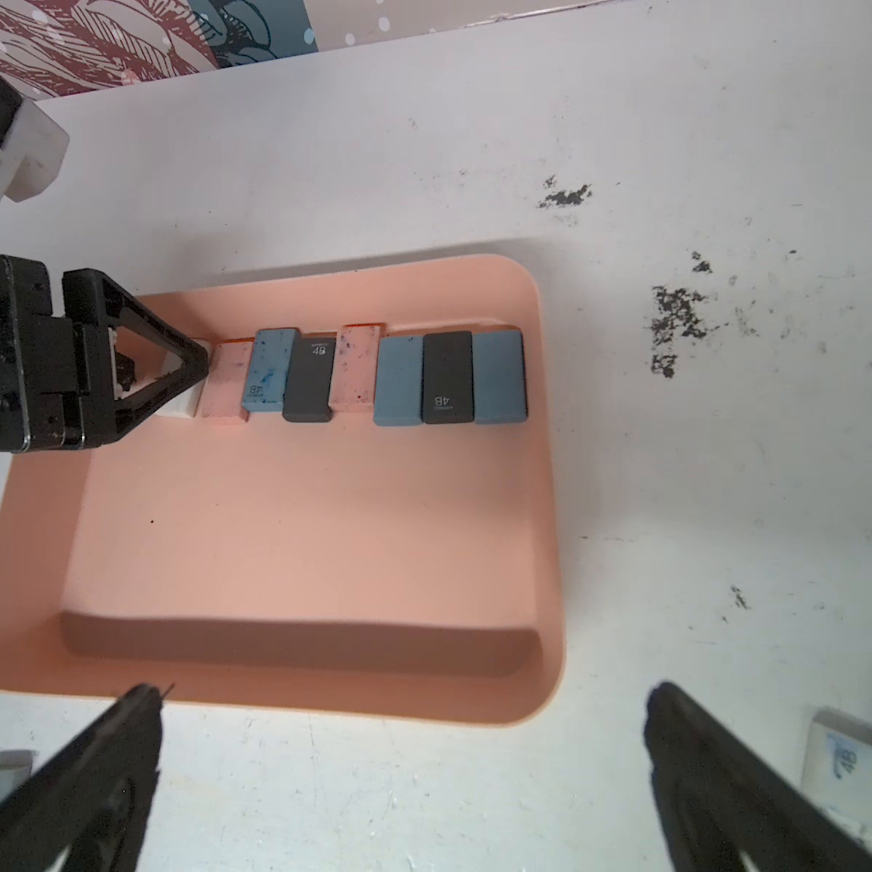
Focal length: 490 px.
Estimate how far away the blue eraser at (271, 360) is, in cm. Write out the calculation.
Physical span ≈ 4.6 cm
Endpoints: (260, 411), (278, 329)
Span in the image = √((278 - 260)² + (411 - 329)²) = 84 px
Depth = focal length × physical span / span in the image = 490 × 4.6 / 84 = 26.8 cm
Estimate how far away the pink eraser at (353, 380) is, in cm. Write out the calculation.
Physical span ≈ 4.7 cm
Endpoints: (350, 411), (360, 325)
Span in the image = √((360 - 350)² + (411 - 325)²) = 87 px
Depth = focal length × physical span / span in the image = 490 × 4.7 / 87 = 26.5 cm
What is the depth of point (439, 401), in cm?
24.6
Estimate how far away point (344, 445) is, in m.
0.261
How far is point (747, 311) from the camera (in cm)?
24.0
